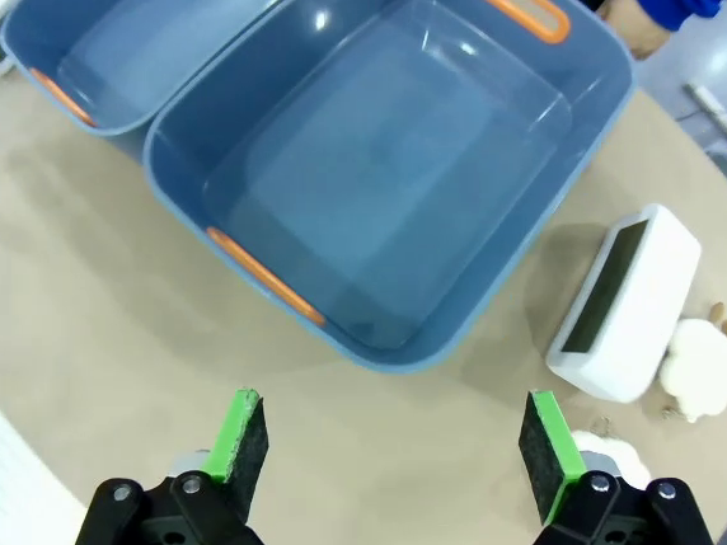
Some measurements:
depth at point (425, 95) ... 0.331m.
depth at point (553, 423) ... 0.112m.
depth at point (56, 296) ... 0.305m.
depth at point (615, 207) ... 0.337m.
